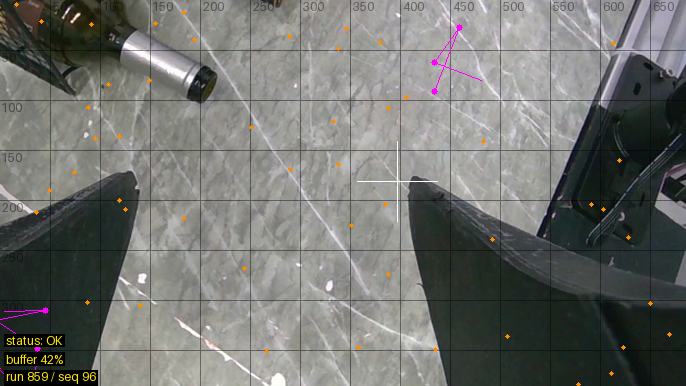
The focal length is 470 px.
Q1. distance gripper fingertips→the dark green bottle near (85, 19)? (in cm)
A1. 25.6

